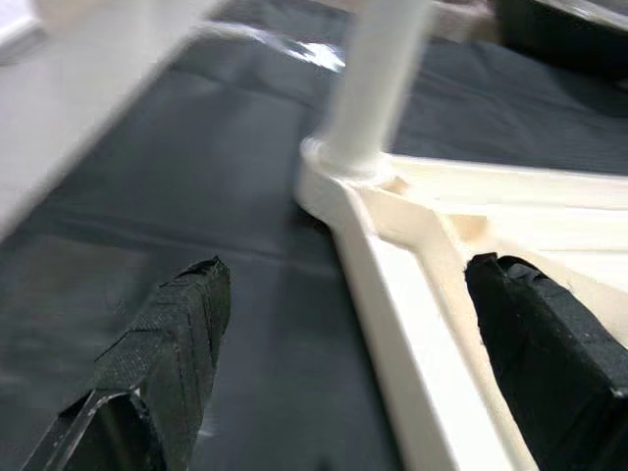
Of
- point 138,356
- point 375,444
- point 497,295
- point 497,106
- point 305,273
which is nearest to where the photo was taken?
point 138,356

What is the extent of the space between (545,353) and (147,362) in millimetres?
68

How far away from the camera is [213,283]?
0.09 m

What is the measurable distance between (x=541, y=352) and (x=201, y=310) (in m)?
0.07

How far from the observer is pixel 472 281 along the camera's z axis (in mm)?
101

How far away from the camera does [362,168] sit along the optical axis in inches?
9.70

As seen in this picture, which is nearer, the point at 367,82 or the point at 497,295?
the point at 497,295

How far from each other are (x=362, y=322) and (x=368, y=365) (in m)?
0.02

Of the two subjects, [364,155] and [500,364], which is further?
[364,155]

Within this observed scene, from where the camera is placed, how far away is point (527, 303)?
7.7 cm

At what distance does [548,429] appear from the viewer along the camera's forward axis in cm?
7.0

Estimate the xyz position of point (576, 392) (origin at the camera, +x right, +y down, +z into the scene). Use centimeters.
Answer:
(4.2, 2.6, 6.3)

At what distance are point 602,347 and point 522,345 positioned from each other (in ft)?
0.05

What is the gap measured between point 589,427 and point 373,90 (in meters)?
0.20

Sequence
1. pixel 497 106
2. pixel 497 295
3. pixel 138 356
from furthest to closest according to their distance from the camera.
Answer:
pixel 497 106, pixel 497 295, pixel 138 356

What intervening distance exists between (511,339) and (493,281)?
0.01 meters

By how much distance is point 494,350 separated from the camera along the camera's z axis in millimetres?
89

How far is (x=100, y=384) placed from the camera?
0.06 m

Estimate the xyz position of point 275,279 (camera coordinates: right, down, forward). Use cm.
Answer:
(-2.2, 2.7, 22.3)

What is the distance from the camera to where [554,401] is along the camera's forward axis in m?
0.07

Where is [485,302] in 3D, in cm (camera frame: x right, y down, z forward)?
(4.1, 1.7, 9.3)

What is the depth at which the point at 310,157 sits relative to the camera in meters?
0.26

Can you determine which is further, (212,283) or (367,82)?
(367,82)
